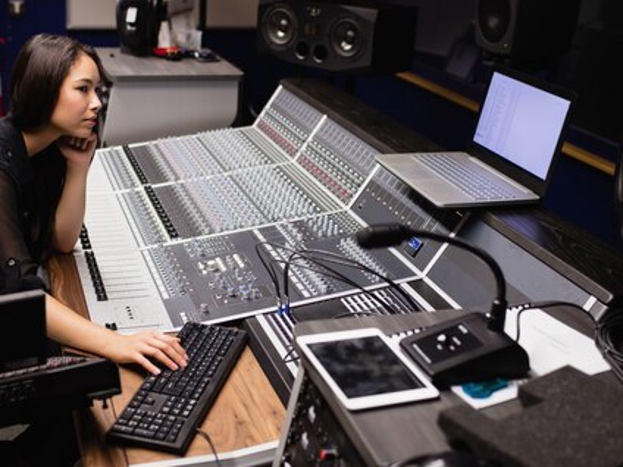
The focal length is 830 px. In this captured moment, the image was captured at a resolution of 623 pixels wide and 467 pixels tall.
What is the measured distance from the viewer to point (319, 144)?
99.4 inches

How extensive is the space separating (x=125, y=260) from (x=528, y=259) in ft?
3.10

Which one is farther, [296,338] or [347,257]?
[347,257]

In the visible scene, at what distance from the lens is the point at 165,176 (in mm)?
2506

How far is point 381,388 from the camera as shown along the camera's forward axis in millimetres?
1141

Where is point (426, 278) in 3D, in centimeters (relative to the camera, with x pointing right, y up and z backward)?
(26, -10, -187)

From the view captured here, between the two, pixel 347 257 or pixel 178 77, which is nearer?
pixel 347 257

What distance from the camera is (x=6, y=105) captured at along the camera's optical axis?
4566 mm

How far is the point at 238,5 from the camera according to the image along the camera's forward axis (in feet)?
15.6

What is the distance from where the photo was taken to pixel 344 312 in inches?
69.3

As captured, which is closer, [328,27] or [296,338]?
[296,338]

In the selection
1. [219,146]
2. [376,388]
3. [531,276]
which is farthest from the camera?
[219,146]

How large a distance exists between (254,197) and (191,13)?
178 centimetres

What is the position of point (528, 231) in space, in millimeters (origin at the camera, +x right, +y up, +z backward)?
(454, 5, -1748)

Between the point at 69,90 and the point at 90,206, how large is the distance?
0.51 m

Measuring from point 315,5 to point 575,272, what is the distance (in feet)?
5.38

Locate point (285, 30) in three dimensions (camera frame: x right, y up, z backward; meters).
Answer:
(-0.09, 0.75, -3.02)

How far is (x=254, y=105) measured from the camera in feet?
16.2

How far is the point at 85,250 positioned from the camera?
6.83 feet

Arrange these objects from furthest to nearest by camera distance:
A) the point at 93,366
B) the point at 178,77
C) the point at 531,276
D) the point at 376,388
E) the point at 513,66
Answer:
the point at 178,77 > the point at 513,66 > the point at 531,276 > the point at 93,366 > the point at 376,388

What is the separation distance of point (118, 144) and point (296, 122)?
2.75 ft

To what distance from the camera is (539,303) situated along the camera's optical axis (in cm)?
149

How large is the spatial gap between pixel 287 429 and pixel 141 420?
0.29m
